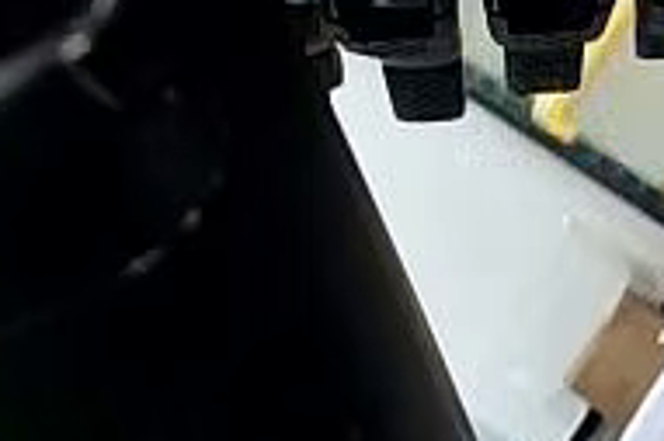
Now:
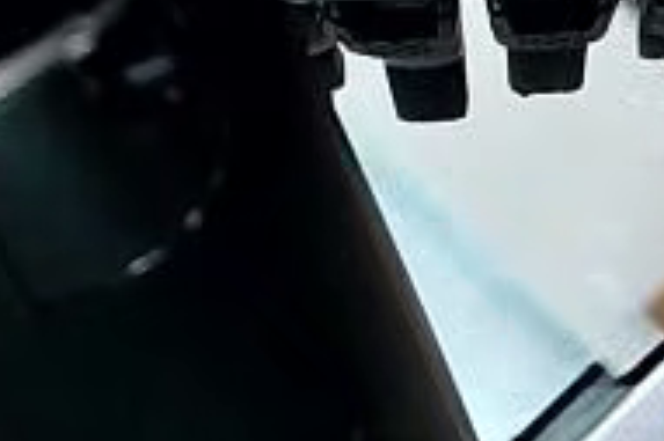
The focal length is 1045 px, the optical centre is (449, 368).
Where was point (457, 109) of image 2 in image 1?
on the gripper
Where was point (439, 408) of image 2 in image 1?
on the gripper
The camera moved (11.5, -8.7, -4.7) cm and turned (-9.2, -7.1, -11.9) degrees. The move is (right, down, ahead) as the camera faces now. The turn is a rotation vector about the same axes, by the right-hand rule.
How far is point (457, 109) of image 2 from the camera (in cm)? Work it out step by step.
In image 1: it moves with the camera, so can't triangulate
Estimated depth ≈ 14.9 cm
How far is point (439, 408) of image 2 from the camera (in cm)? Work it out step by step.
In image 1: it moves with the camera, so can't triangulate
Estimated depth ≈ 6.6 cm
